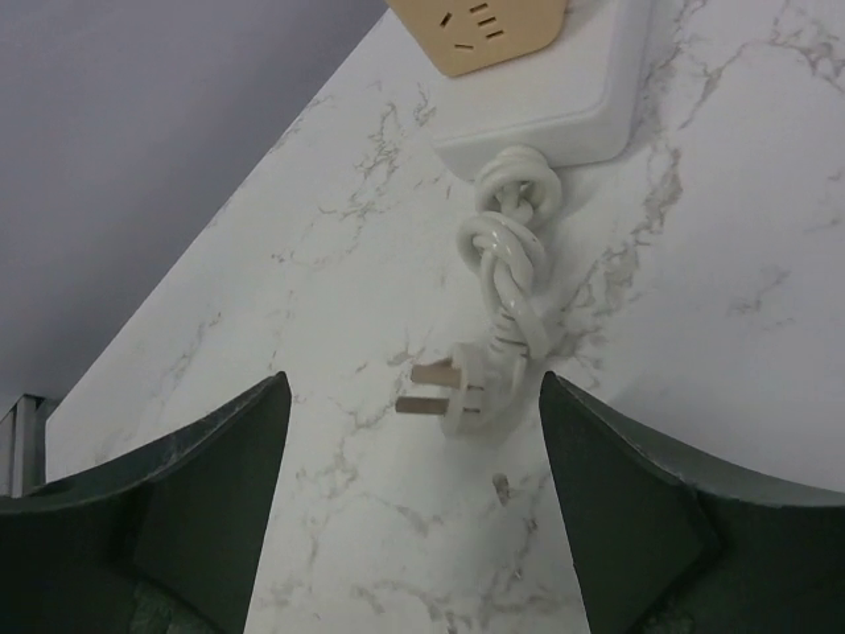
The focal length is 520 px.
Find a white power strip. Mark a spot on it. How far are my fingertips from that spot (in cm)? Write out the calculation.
Where the fingertips would meet: pixel (413, 390), depth ≈ 14.9 cm
White power strip: pixel (561, 99), depth ≈ 18.9 cm
Forward = object depth − fingertip depth = 18.9 − 14.9 = 4.0 cm
Right of the fingertips ≈ 5.4 cm
Down from the fingertips ≈ -10.1 cm
Straight-line distance = √(forward² + right² + down²) = √(4.0² + 5.4² + (-10.1)²) = 12.1 cm
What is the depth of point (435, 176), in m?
0.255
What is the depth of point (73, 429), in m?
0.376
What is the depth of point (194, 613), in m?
0.088
